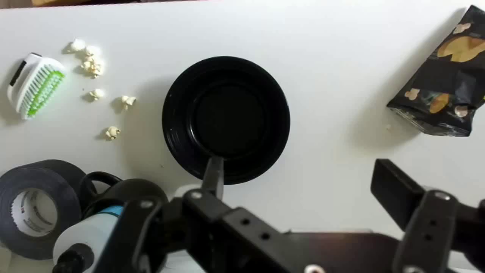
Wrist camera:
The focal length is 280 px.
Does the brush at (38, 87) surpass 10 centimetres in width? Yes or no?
no

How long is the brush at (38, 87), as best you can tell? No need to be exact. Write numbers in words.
ten centimetres

